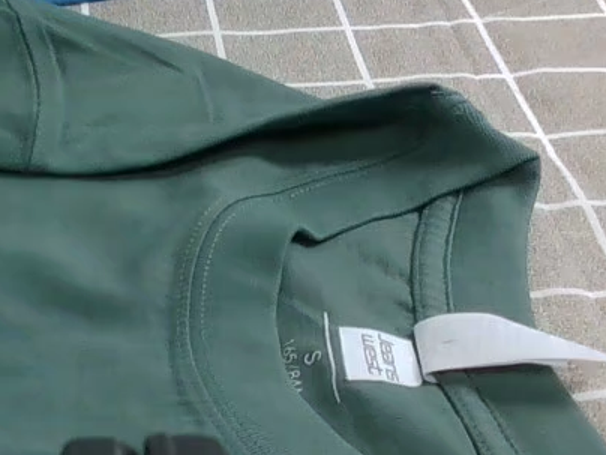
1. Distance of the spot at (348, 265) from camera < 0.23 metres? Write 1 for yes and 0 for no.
0
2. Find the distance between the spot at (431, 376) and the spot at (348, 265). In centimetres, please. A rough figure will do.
5 centimetres
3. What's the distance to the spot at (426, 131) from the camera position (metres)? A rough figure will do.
The depth is 0.42 metres.
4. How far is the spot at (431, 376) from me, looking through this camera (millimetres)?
It's 354 millimetres away.
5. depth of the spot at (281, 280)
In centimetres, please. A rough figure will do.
Around 38 centimetres.
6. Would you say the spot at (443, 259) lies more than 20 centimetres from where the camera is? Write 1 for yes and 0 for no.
1
